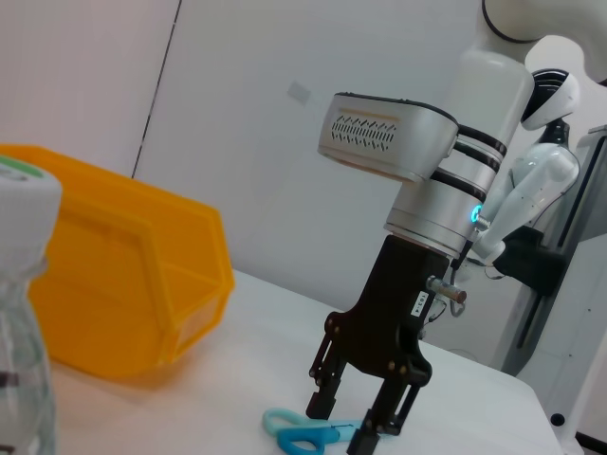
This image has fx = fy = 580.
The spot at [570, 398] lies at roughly 188.1 centimetres from the camera.
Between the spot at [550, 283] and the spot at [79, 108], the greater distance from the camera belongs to the spot at [550, 283].
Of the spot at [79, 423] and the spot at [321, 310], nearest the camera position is the spot at [79, 423].
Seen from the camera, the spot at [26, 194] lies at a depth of 10.9 centimetres.
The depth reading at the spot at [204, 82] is 82.9 centimetres.
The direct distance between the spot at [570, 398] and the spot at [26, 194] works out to 207.5 centimetres.
